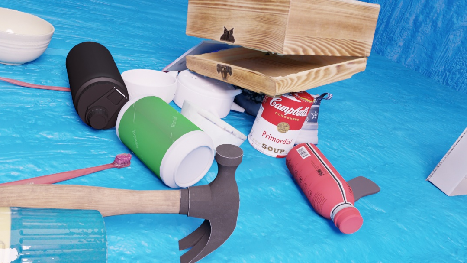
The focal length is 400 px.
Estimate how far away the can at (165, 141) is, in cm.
56.4
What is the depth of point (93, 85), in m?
0.615
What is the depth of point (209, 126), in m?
0.606
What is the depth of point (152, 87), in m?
0.717
